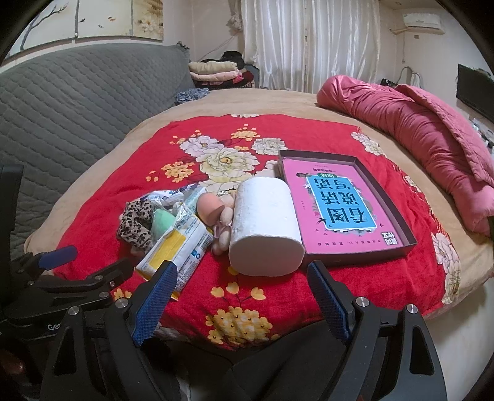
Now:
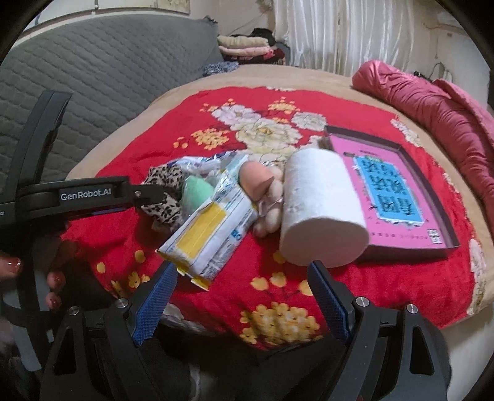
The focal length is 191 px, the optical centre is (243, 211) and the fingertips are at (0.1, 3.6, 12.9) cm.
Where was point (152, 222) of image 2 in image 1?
[131, 247]
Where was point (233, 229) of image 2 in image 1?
[192, 250]
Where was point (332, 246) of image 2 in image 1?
[271, 257]
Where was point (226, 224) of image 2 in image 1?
[186, 246]
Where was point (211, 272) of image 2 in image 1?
[178, 284]
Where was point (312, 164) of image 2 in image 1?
[252, 192]
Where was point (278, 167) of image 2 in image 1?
[231, 196]
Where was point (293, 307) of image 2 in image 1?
[247, 310]
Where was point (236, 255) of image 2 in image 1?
[198, 270]
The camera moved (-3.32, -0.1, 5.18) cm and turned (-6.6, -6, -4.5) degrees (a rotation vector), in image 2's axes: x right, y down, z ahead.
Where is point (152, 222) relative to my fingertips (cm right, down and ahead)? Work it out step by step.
Same point in image 1: (131, 247)
Lens distortion: too large to triangulate
Depth ~ 24.6 cm
Right of the camera ~ -12.8 cm
Down from the camera ~ 1.6 cm
Offset = (right, down, depth) - fingertips = (-12.8, 1.6, 24.6) - (0.1, 3.6, 12.9) = (-12.9, -2.0, 11.7) cm
Between the fingers? no
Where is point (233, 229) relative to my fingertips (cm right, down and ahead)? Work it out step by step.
Same point in image 1: (192, 250)
Lens distortion: too large to triangulate
Depth ~ 19.8 cm
Right of the camera = (x - centre x) * depth / focal length = (233 - 243) * 19.8 / 191 = -1.0 cm
Down from the camera = (y - centre y) * depth / focal length = (229 - 211) * 19.8 / 191 = 1.9 cm
Offset = (right, down, depth) - fingertips = (-1.0, 1.9, 19.8) - (0.1, 3.6, 12.9) = (-1.1, -1.7, 6.9) cm
Between the fingers? no
